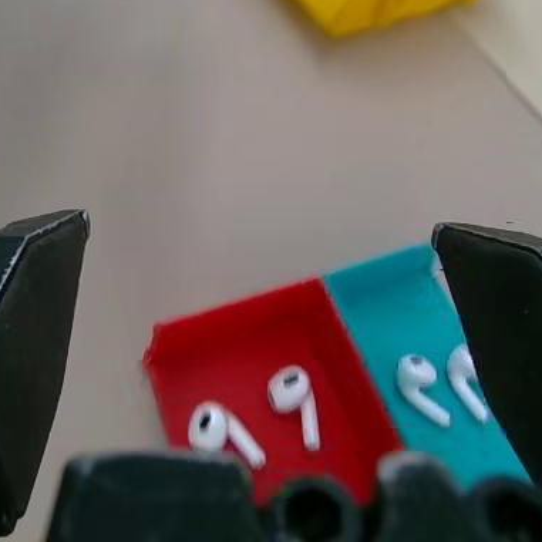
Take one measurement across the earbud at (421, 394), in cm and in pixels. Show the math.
Actual size ≈ 2.7 cm
Edges: (409, 354), (429, 419)
Size in pixels = √((429 - 409)² + (419 - 354)²) = 68 px
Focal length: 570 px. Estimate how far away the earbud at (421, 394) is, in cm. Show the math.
Depth = focal length × actual size / size in pixels = 570 × 2.7 / 68 = 22.6 cm
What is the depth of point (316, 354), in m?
0.238
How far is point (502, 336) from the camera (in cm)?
8.1
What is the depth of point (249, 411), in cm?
22.3
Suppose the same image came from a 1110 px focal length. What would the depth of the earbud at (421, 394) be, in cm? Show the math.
Depth = focal length × actual size / size in pixels = 1110 × 2.7 / 68 = 44.1 cm
